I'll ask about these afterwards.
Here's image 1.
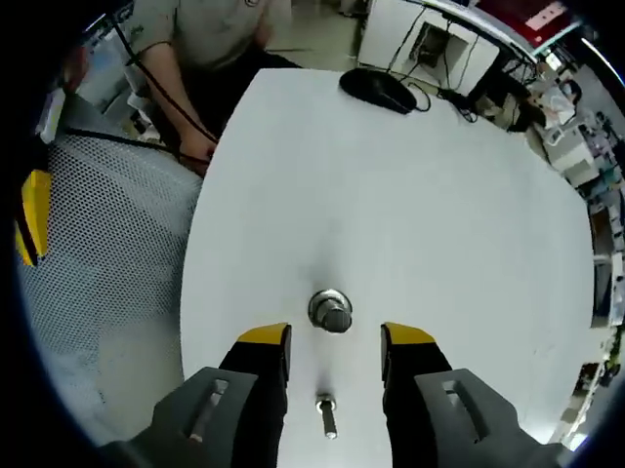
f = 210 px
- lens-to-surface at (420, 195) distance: 8.4 inches
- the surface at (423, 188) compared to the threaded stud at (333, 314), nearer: the threaded stud at (333, 314)
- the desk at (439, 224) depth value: 8.2 inches
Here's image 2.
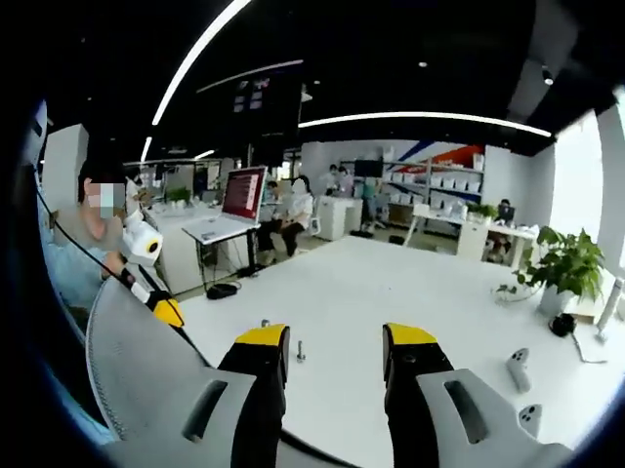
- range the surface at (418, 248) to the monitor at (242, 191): 150.0 inches
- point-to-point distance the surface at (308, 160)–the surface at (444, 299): 220.7 inches
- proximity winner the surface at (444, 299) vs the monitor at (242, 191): the surface at (444, 299)
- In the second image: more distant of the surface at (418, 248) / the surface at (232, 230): the surface at (418, 248)
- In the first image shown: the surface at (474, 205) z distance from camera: 8.6 inches
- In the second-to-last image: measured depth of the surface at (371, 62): 57.6 inches
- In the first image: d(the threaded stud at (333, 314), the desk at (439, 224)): 6.5 inches
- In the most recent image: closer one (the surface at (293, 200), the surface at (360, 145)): the surface at (293, 200)
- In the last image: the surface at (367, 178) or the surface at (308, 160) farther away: the surface at (308, 160)
